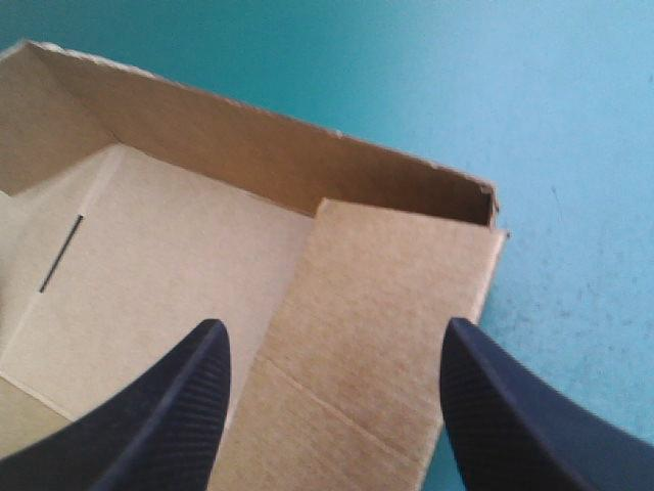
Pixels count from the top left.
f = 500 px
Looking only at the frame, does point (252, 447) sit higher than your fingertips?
No.
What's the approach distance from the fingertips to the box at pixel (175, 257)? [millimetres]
Close to 207 millimetres.
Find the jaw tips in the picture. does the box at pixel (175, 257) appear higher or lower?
In the picture, the box at pixel (175, 257) appears higher than the jaw tips.
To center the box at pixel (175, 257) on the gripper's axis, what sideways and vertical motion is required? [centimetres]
You'd move 10.4 centimetres left and 7.0 centimetres down.
